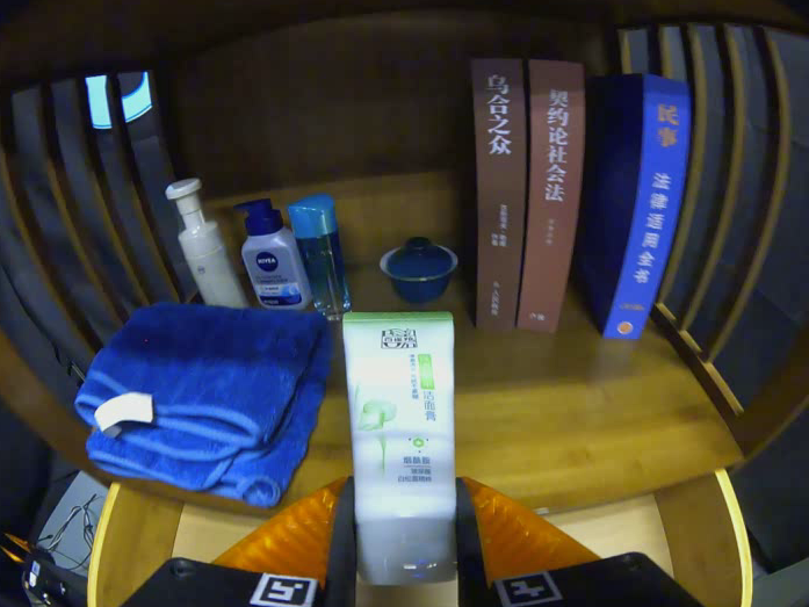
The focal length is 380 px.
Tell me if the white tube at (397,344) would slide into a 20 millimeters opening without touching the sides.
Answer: No.
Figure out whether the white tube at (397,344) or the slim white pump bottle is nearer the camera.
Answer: The white tube.
